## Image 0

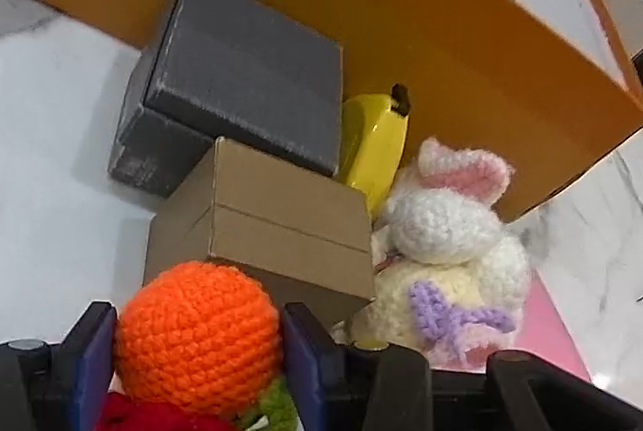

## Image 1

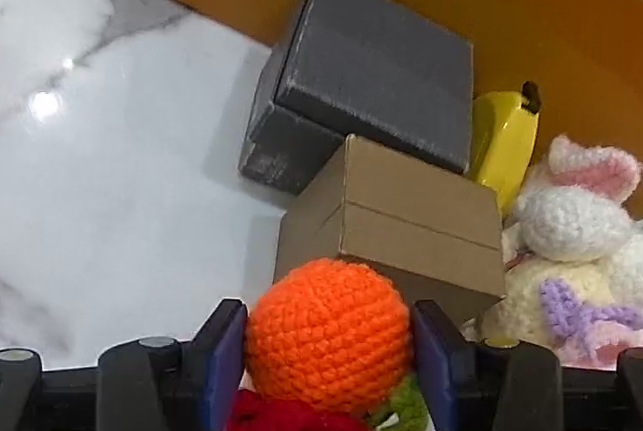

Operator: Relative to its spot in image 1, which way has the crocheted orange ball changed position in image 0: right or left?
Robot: left
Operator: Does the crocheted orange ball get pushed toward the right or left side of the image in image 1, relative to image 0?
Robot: right
